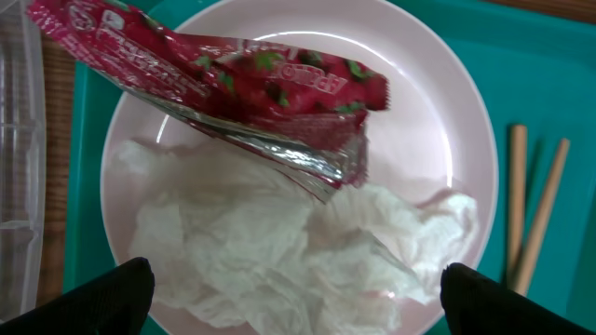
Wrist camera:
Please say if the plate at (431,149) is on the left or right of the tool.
right
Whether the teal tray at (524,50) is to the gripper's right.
yes
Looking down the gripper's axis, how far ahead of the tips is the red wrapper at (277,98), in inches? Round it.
2 inches
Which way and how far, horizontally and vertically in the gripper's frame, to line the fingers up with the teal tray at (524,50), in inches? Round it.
right: 5 inches, up: 2 inches
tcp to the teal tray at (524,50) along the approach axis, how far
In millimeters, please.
115 millimeters
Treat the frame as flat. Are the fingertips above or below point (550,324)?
above
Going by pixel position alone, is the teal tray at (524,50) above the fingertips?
yes
